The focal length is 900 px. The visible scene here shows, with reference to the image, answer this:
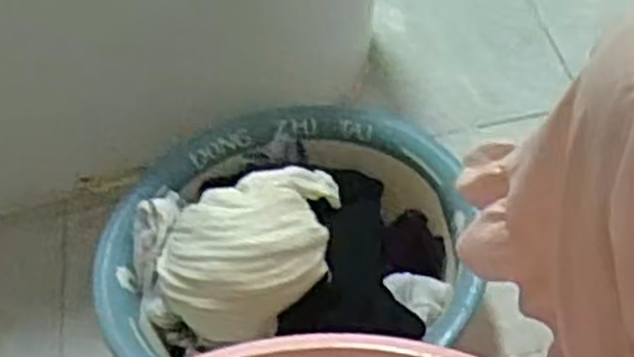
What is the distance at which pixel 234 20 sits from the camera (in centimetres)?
109.3

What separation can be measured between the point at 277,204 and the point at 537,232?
0.27 m

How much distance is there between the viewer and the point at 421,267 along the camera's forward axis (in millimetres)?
855

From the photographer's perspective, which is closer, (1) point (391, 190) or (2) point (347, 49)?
(1) point (391, 190)

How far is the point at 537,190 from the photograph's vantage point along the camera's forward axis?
49.8 cm

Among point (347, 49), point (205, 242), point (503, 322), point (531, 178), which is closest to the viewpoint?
point (531, 178)

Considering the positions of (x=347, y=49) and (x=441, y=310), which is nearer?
(x=441, y=310)

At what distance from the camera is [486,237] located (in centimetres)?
54.0

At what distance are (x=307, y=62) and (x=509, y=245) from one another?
0.67 m

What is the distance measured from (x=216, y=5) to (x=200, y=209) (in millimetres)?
391

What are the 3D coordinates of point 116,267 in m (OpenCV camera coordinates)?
(-0.183, 0.082, 0.837)

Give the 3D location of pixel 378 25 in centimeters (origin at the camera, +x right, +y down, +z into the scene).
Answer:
(8.3, -20.5, 120.6)

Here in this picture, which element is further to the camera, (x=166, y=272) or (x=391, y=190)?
(x=391, y=190)

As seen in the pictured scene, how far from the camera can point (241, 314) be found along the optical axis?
731 mm

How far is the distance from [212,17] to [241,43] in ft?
0.18

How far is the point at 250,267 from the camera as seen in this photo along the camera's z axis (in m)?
0.71

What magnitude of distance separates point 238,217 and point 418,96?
0.47 m

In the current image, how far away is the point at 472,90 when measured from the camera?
45.02 inches

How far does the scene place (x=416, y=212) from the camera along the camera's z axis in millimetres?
858

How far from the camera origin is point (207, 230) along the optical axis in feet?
2.43

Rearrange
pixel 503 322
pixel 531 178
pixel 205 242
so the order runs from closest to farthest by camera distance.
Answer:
1. pixel 531 178
2. pixel 205 242
3. pixel 503 322

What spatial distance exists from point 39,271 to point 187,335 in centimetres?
27.6

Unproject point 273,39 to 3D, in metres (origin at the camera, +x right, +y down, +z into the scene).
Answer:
(-0.052, -0.170, 1.120)
